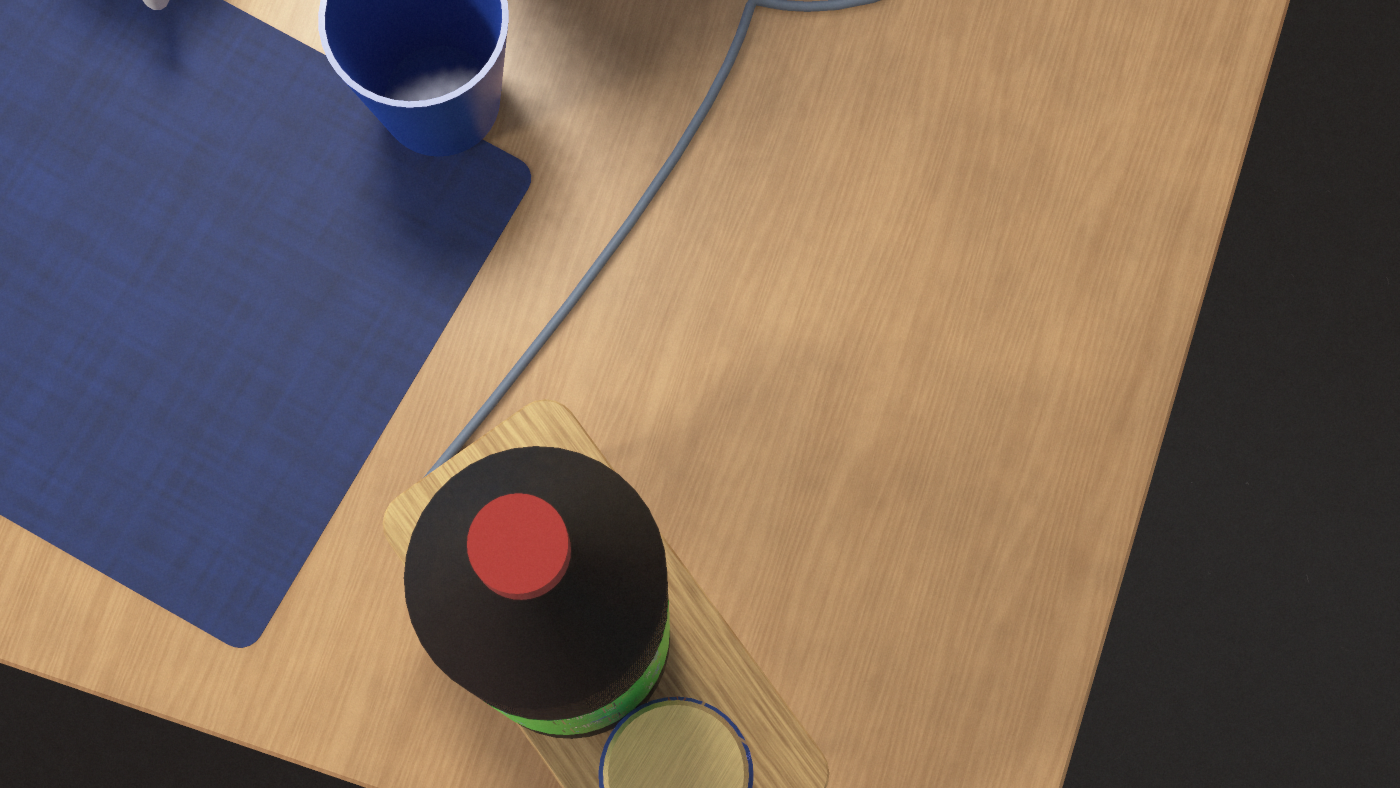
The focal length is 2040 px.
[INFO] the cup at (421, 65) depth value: 1054 millimetres
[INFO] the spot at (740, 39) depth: 1059 millimetres
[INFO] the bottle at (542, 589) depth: 608 millimetres
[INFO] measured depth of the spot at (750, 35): 1065 millimetres
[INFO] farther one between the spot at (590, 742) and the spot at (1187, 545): the spot at (1187, 545)
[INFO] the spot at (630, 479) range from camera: 1015 millimetres
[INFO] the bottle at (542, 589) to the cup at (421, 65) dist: 510 millimetres
